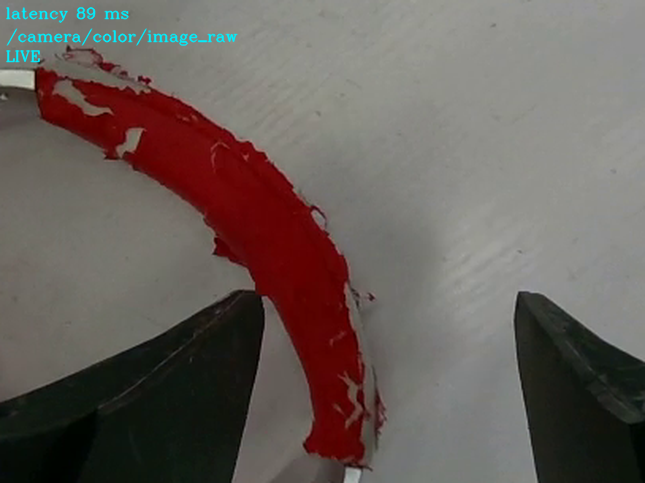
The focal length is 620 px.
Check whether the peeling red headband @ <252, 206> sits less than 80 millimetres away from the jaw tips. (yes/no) Yes.
